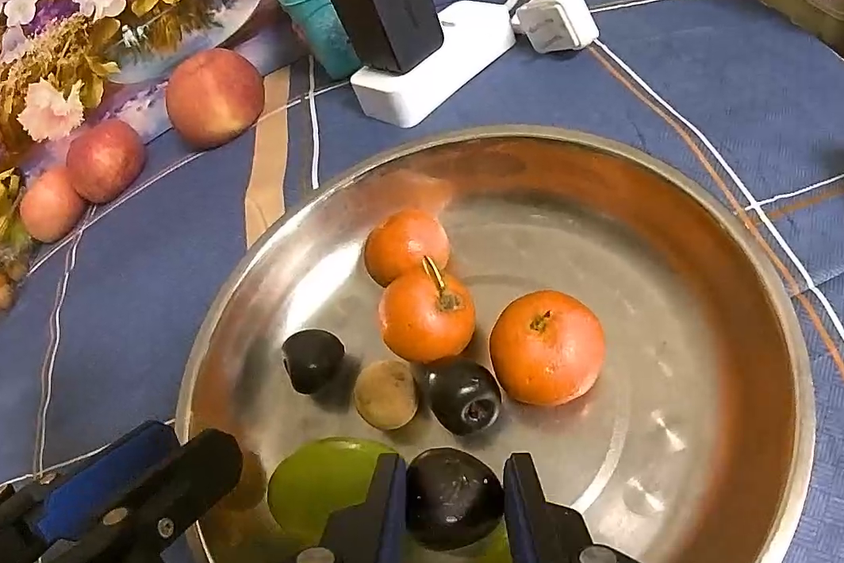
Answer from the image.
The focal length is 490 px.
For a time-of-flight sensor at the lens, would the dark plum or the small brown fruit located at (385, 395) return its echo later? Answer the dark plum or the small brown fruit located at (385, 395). the small brown fruit
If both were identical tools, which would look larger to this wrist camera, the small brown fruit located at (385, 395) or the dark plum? the dark plum
